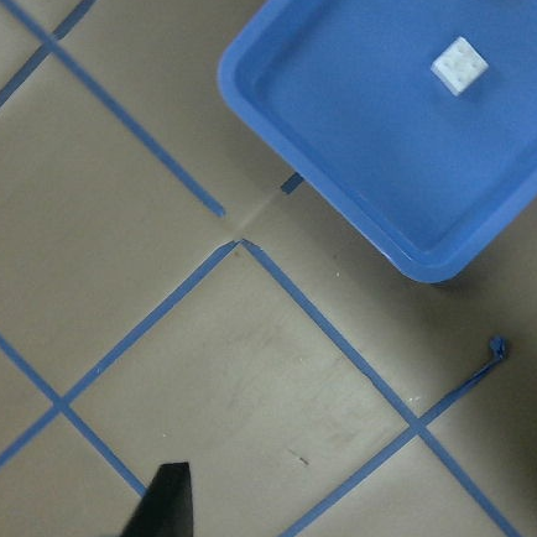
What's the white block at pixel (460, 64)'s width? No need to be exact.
36 millimetres

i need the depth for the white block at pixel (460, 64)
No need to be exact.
456 millimetres

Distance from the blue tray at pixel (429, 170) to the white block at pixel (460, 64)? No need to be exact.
86 millimetres

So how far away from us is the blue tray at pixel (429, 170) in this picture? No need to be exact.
473 millimetres

